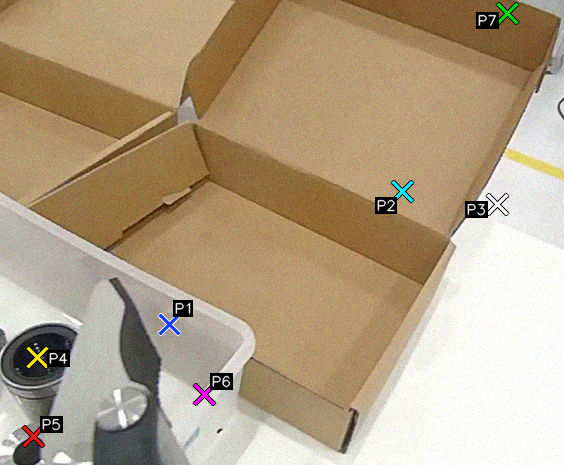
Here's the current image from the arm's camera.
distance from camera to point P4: 364 mm.
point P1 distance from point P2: 238 mm.
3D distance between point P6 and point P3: 1504 mm.
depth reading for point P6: 297 mm.
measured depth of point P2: 464 mm.
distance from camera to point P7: 440 mm.
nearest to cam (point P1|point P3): Point P1.
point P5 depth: 325 mm.
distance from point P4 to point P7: 485 mm.
